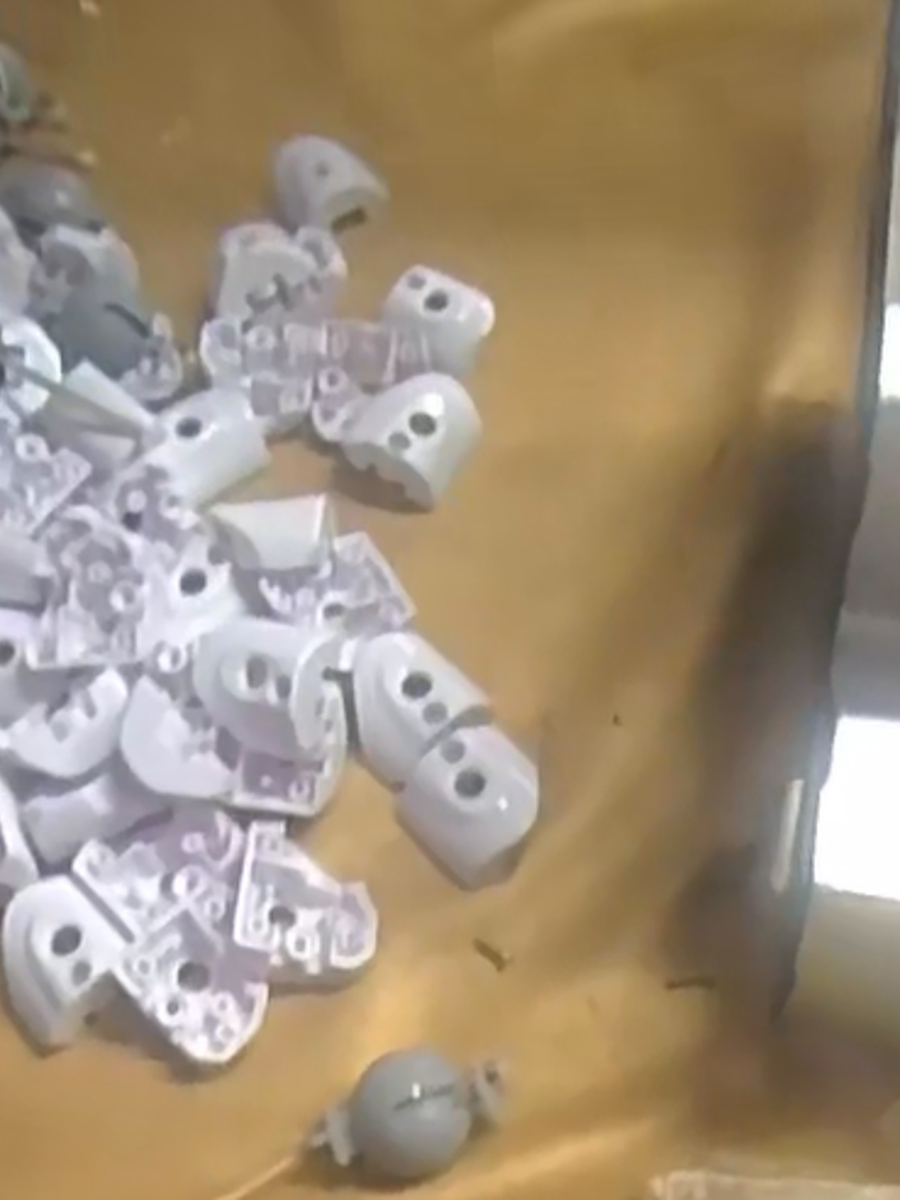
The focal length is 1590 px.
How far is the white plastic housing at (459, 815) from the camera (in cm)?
37.2
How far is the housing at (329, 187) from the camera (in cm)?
49.3
